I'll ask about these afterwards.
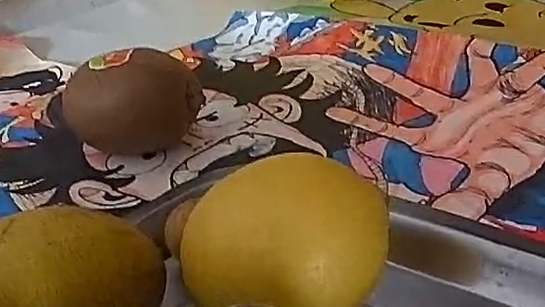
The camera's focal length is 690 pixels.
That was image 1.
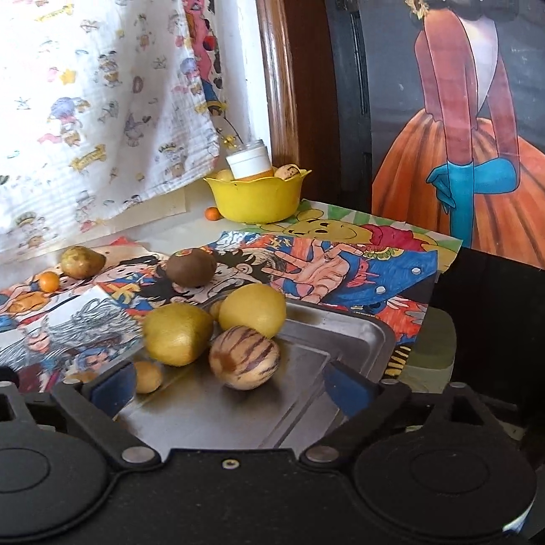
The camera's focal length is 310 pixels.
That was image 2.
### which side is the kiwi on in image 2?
Left.

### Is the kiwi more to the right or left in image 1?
Left.

